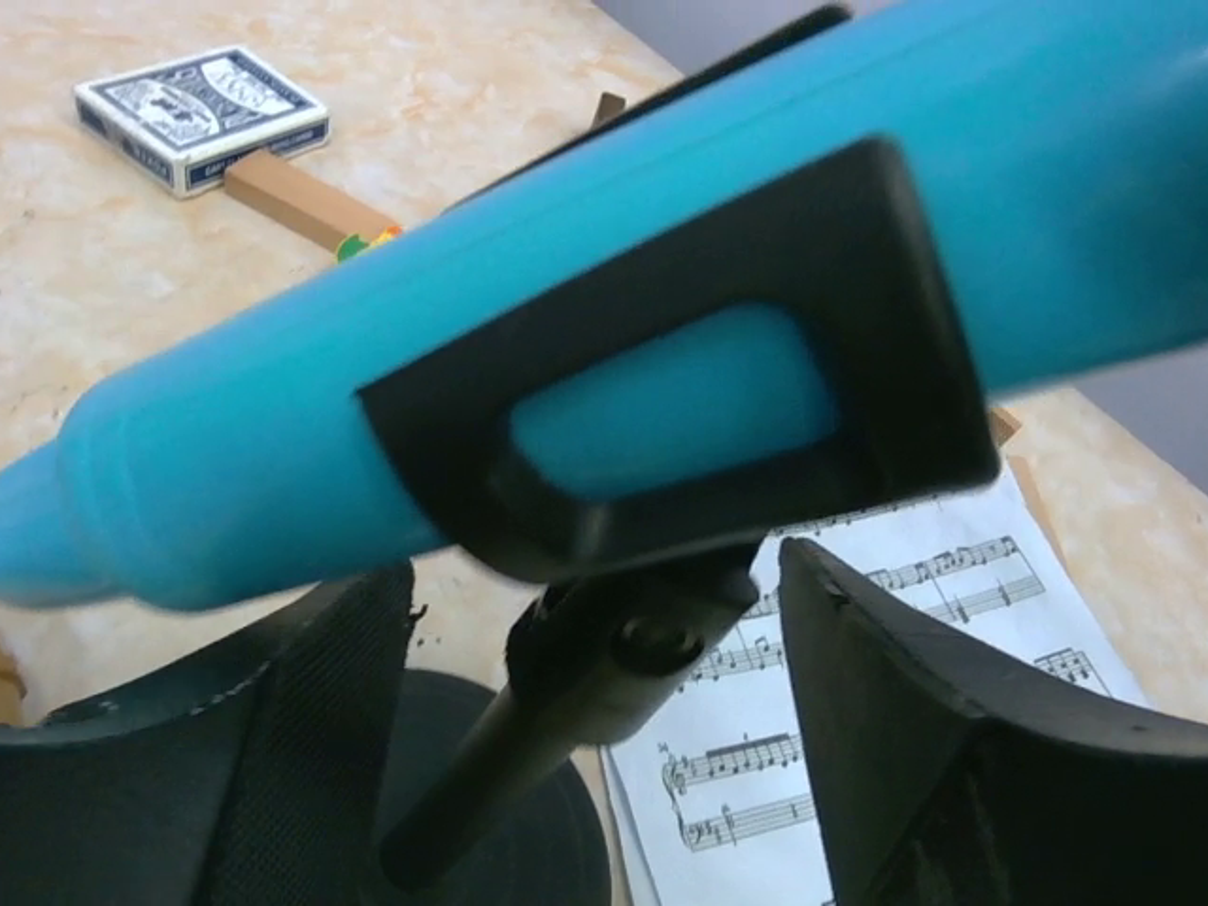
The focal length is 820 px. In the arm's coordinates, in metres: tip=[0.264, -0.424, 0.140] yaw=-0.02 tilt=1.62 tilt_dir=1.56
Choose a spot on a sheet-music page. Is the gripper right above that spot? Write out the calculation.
Sheet-music page: at (708, 784)
Going straight down, the gripper lands at: (466, 797)
Gap right in the picture: about 0.077 m
Gap up in the picture: about 0.013 m
Picture right, in the arm's axes = (cos(yaw), sin(yaw)) = (cos(-0.02), sin(-0.02)) = (1.000, -0.020)
Picture up, in the arm's axes = (-sin(yaw), cos(yaw)) = (0.020, 1.000)
Move = gap right * picture right + gap up * picture up = 0.077 * (1.000, -0.020) + 0.013 * (0.020, 1.000) = (0.077, 0.011) m
Goal = tip + move = (0.264, -0.424) + (0.077, 0.011) = (0.341, -0.413) m
Length of the move = sqrt(0.077^2 + 0.011^2) = 0.078 m
Lined up (within 0.02 m)? 0.078 >= 0.02, so no
